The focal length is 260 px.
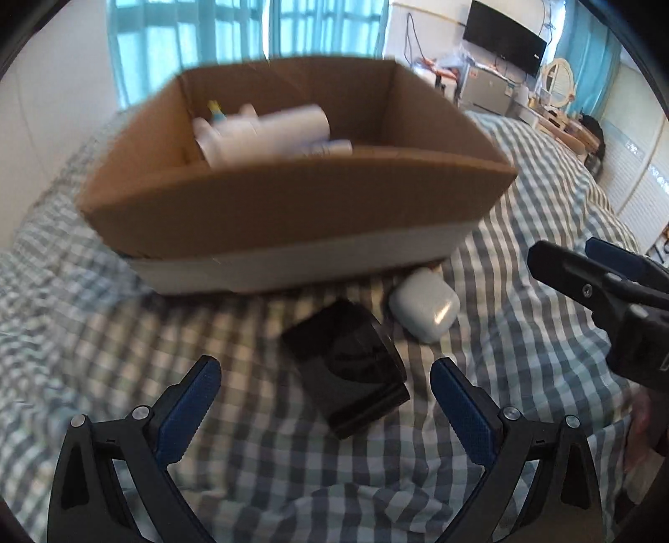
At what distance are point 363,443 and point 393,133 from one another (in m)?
0.273

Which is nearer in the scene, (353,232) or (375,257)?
(353,232)

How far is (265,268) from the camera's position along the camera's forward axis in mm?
132

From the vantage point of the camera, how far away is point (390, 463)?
11.5cm

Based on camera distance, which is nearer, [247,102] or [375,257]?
[375,257]

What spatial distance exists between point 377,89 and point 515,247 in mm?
209

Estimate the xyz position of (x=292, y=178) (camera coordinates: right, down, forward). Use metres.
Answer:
(-0.011, -0.038, 0.085)

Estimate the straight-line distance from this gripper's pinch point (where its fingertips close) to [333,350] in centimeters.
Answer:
0.5

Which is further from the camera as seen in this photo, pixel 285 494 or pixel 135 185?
pixel 285 494

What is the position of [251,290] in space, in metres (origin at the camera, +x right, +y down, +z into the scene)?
(-0.044, 0.002, 0.150)

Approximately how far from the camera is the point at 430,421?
0.133m

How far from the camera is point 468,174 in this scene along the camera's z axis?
0.095 metres

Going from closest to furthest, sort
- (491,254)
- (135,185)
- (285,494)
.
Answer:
(135,185)
(285,494)
(491,254)

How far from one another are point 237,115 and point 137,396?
0.839ft

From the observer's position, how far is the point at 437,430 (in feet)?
0.423

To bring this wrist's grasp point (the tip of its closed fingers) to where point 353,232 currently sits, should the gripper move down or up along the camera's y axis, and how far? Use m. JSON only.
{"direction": "up", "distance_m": 0.060}

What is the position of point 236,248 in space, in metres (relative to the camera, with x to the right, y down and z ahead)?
(-0.040, -0.017, 0.111)

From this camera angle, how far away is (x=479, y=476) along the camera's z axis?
10.0 centimetres

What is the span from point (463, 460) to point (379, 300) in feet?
0.413

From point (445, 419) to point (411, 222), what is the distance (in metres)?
0.120

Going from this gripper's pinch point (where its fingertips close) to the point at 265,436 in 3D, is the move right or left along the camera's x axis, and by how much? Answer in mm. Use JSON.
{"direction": "left", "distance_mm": 34}

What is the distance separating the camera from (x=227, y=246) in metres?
0.109

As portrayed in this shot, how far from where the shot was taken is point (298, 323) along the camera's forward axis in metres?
0.154

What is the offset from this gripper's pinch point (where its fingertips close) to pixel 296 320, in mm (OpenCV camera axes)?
(-18, -12, 37)

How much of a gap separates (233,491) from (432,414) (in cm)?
12.6

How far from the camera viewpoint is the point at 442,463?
0.113m

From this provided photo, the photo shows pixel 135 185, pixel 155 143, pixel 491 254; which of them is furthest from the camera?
pixel 491 254
